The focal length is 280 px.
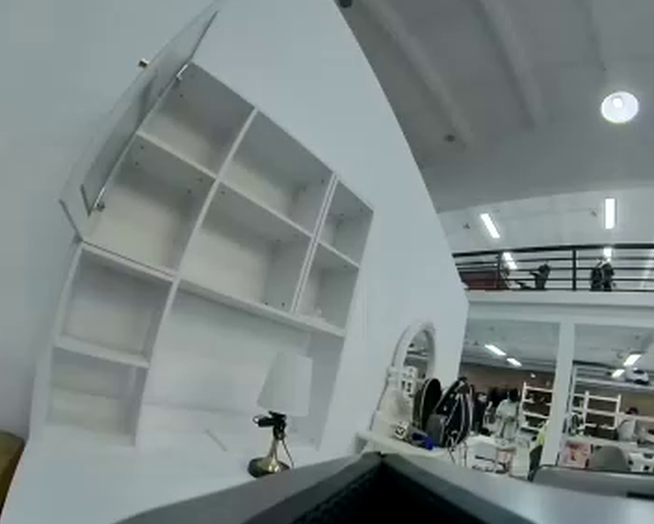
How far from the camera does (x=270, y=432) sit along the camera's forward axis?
1.155 m

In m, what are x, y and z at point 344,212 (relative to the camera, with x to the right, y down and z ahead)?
(0.091, -0.265, 1.518)

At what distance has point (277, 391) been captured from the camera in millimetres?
777

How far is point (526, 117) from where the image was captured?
4.618m

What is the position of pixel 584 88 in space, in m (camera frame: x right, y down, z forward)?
(4.410, -3.466, 3.536)

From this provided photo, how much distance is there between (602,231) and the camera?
4.720 meters

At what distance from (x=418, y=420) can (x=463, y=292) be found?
5.348 ft

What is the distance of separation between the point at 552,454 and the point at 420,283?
340.2 cm

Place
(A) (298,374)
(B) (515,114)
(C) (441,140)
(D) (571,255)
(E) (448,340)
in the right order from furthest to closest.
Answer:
1. (C) (441,140)
2. (B) (515,114)
3. (D) (571,255)
4. (E) (448,340)
5. (A) (298,374)

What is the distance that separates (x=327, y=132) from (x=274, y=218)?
0.821 metres

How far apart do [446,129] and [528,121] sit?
5.635ft

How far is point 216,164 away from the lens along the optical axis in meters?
1.021

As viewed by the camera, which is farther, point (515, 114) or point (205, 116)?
point (515, 114)

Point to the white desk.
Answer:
(103, 476)

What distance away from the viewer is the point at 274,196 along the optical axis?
4.447ft

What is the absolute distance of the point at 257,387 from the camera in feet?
3.884

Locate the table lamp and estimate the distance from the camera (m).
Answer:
[279, 435], 0.780 m

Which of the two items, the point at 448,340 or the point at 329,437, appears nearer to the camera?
the point at 329,437

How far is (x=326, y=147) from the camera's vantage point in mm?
1601
